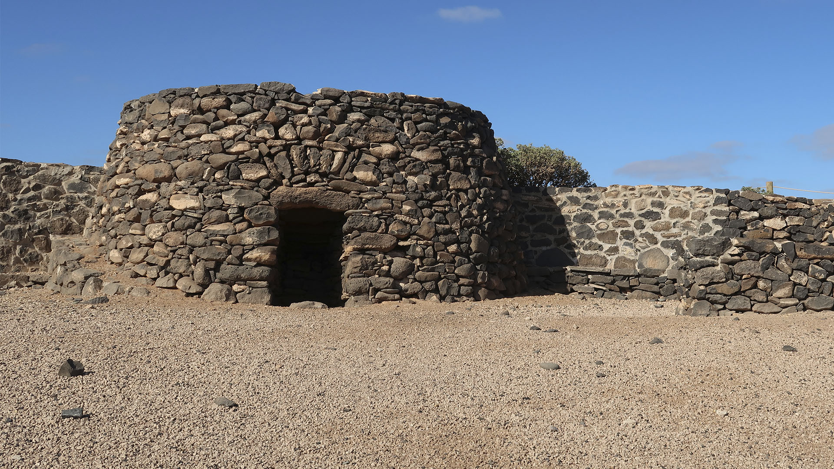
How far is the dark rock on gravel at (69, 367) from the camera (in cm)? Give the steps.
Opposite edges: (58, 370), (84, 370)
Actual size ≈ 18.8 cm
Size in pixels = 84 - 58 = 26 px
Focal length ≈ 660 px
Depth = focal length · actual size / size in pixels = 660 · 18.8 / 26 = 477.2 cm
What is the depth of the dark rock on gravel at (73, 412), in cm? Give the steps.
Opposite edges: (62, 418), (89, 414)
Actual size ≈ 16.4 cm
Size in pixels = √((89 - 62)² + (418 - 414)²) = 27 px
Depth = focal length · actual size / size in pixels = 660 · 16.4 / 27 = 400.9 cm
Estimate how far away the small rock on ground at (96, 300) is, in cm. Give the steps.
Opposite edges: (81, 303), (109, 299)
Actual size ≈ 31.4 cm
Size in pixels = √((109 - 81)² + (303 - 299)²) = 28 px
Depth = focal length · actual size / size in pixels = 660 · 31.4 / 28 = 740.1 cm
